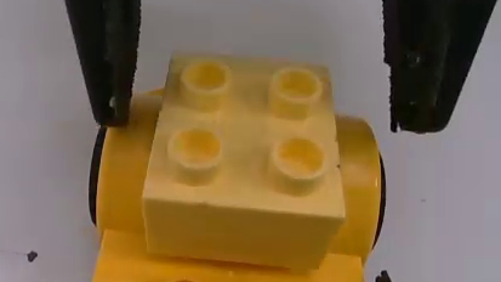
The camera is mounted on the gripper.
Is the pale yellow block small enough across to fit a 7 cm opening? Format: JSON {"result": true}
